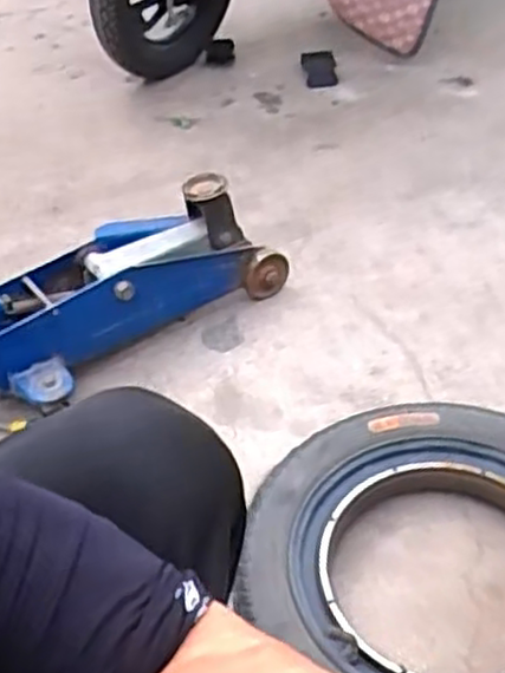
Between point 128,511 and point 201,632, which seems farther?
point 128,511

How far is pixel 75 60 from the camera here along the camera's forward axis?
5.345 ft

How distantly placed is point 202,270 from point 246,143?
0.456 metres

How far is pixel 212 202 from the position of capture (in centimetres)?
100.0

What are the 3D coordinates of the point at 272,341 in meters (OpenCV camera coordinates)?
(0.024, 0.006, 1.016)

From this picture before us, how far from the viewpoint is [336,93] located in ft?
5.015

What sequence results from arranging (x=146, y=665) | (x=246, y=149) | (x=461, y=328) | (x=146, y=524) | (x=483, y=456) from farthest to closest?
(x=246, y=149), (x=461, y=328), (x=483, y=456), (x=146, y=524), (x=146, y=665)

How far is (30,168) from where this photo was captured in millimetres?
1358

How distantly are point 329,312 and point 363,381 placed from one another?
0.128 metres

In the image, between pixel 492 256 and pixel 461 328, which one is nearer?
pixel 461 328

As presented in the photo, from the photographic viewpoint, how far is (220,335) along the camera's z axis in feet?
3.371

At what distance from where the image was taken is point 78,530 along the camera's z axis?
374mm

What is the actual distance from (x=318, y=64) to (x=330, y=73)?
3.7cm

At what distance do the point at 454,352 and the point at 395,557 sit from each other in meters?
0.288

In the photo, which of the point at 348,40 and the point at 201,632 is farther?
the point at 348,40

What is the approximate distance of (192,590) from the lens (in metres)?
0.368

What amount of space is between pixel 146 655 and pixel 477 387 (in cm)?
65.9

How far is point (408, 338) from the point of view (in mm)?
1003

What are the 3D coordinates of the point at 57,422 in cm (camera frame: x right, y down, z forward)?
(-10.2, 4.5, 44.5)

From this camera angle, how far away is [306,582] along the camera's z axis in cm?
72.4

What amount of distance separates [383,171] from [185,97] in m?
0.429

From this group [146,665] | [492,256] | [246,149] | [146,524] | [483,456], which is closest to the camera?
[146,665]

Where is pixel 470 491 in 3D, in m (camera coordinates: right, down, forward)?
(0.203, 0.145, 0.798)
